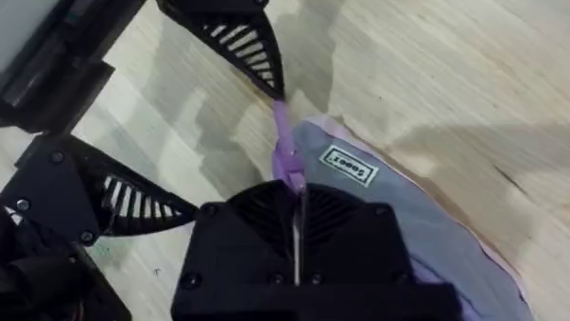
Which is further into the scene, point x=428, y=153 or point x=99, y=29?
1: point x=99, y=29
2: point x=428, y=153
-> 2
I want to know how far point x=542, y=148 is from the camera.
1: 155 mm
2: 249 mm
3: 647 mm
4: 402 mm
-> 2
Give me the depth of point x=42, y=174.
1: 187 mm
2: 385 mm
-> 1
I want to know how far point x=298, y=52 is from the camera.
1: 153 mm
2: 318 mm
-> 2
What's the depth to point x=444, y=190?
1: 275 mm
2: 387 mm
-> 1
What's the camera depth reading for point x=456, y=150?
1: 39 mm
2: 74 mm
3: 142 mm
4: 271 mm
-> 4
need distance point x=428, y=153 to point x=444, y=190
1: 32 mm
2: 15 mm
3: 67 mm
-> 1
What's the distance between point x=42, y=174 and point x=456, y=150?
1: 279 mm
2: 610 mm
-> 1
